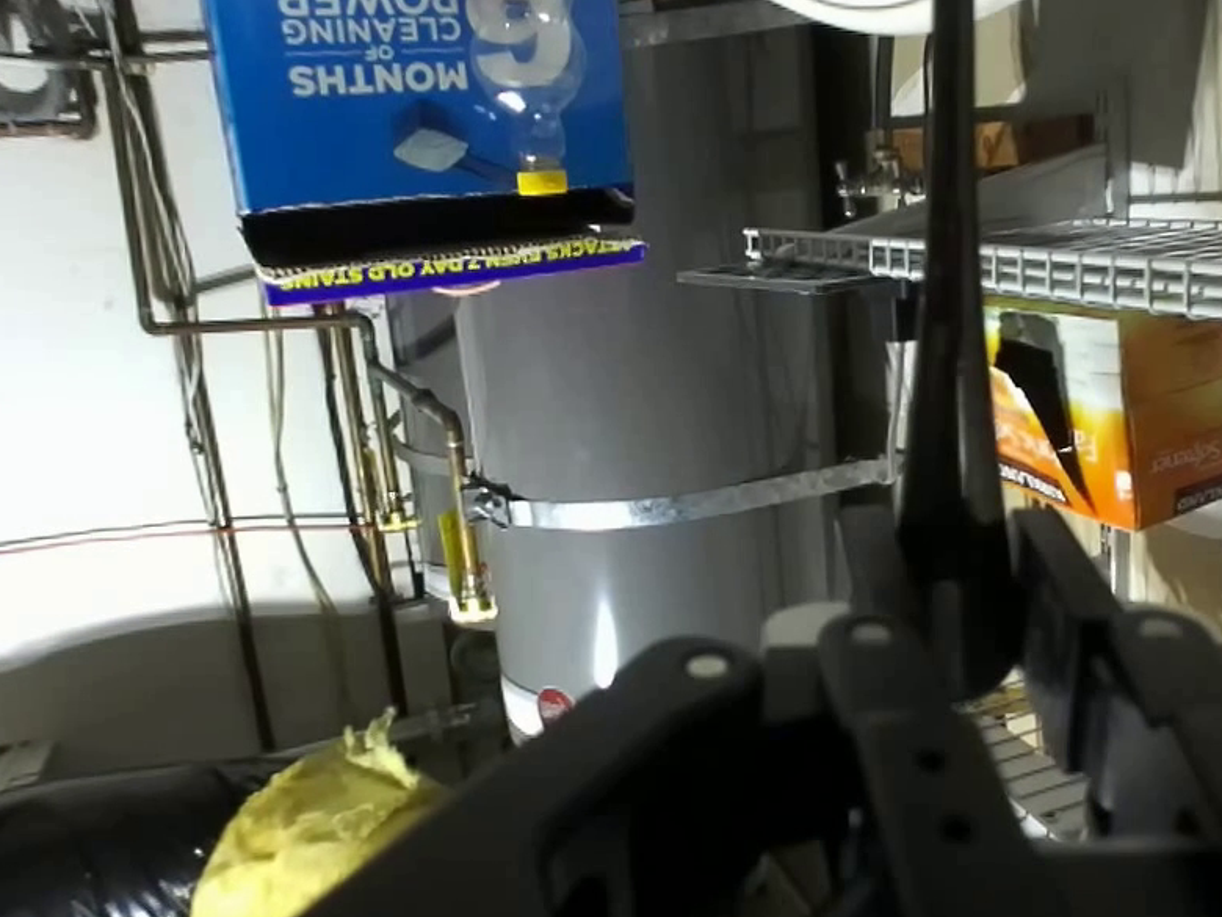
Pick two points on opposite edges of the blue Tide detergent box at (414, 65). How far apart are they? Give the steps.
Real size ≈ 29.1 cm
Endpoints: (218, 86), (617, 45)
Size in the image = √((617 − 218)² + (86 − 45)²) = 401 px
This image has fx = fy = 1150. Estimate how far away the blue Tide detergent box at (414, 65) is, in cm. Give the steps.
Depth = focal length × real size / size in the image = 1150 × 29.1 / 401 = 83.5 cm
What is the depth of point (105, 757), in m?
2.33
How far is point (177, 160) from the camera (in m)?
2.18
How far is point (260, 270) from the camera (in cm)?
83.7
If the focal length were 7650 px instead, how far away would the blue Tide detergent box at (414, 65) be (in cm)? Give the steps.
Depth = focal length × real size / size in the image = 7650 × 29.1 / 401 = 555.1 cm
